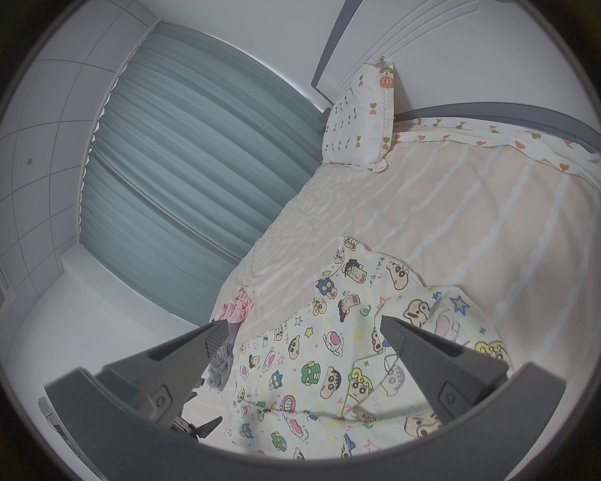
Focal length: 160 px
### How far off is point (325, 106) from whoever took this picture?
approx. 40.2 in

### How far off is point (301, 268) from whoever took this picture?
approx. 20.5 in

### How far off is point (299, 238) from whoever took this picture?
approx. 26.6 in

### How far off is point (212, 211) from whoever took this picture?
approx. 58.6 in

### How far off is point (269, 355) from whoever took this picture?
approx. 14.9 in

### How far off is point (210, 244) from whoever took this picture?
approx. 63.7 in

